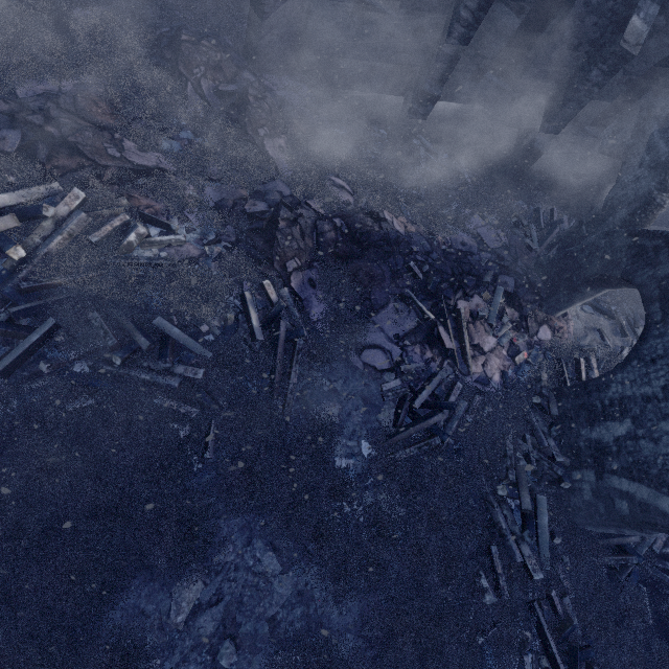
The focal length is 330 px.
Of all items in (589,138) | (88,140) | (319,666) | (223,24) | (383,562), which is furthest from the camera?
(589,138)

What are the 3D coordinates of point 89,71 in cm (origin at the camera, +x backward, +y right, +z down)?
(-819, -600, -643)

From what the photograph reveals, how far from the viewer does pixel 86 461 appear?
5141mm

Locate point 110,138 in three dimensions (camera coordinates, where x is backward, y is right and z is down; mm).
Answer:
(-7492, -5022, -4390)

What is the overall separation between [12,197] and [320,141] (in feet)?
24.9

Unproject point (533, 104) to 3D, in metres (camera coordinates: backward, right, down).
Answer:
(-11.38, 6.77, -7.84)

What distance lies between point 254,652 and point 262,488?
2326 mm

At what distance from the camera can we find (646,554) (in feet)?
27.6

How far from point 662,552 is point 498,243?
9.63 meters

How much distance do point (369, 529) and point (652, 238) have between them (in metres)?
9.48

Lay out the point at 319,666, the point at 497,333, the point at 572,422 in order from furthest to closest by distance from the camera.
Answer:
1. the point at 497,333
2. the point at 572,422
3. the point at 319,666

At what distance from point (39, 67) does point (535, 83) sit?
13836 millimetres

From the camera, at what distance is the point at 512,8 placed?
9367 millimetres

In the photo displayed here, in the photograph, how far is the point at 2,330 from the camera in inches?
209

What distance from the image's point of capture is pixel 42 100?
7.23m

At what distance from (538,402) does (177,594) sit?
28.9 ft

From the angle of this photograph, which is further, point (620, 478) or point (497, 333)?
point (497, 333)

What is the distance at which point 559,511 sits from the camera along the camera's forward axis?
805cm

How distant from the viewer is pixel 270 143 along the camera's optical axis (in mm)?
9133

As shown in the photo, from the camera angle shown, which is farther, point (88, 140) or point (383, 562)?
point (88, 140)

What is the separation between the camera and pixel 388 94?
1159cm

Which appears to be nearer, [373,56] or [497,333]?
[497,333]

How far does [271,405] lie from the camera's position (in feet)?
21.3
